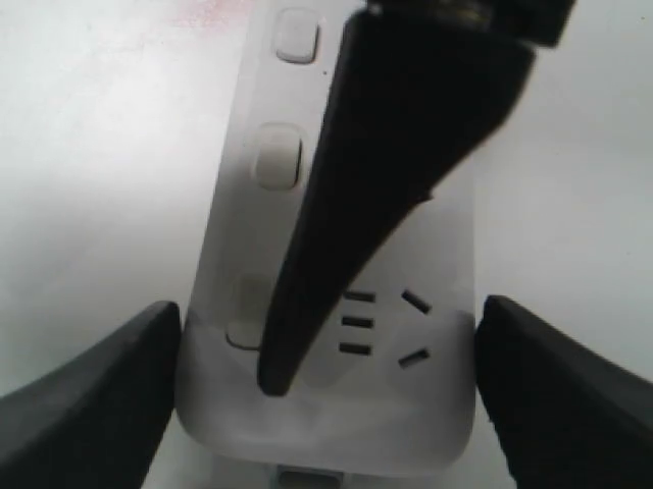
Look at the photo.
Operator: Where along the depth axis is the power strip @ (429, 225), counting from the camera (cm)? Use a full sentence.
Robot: Along the camera's viewing axis, the power strip @ (429, 225) is 11.8 cm out.
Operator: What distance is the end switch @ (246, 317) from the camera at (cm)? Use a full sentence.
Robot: The image puts the end switch @ (246, 317) at a depth of 10.8 cm.
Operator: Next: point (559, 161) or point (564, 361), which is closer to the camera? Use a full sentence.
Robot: In the depth comparison of point (559, 161) and point (564, 361), the closer one is point (564, 361).
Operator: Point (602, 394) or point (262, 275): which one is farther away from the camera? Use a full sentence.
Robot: Of point (602, 394) and point (262, 275), the more distant from the viewpoint is point (262, 275).
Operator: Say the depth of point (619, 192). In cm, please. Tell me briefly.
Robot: The camera's distance to point (619, 192) comes out to 17.5 cm.
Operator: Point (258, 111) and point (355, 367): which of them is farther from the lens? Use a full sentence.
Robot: Of point (258, 111) and point (355, 367), the more distant from the viewpoint is point (258, 111).
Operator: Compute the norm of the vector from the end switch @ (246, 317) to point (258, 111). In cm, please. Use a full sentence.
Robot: The direct distance between the end switch @ (246, 317) and point (258, 111) works out to 5.1 cm.
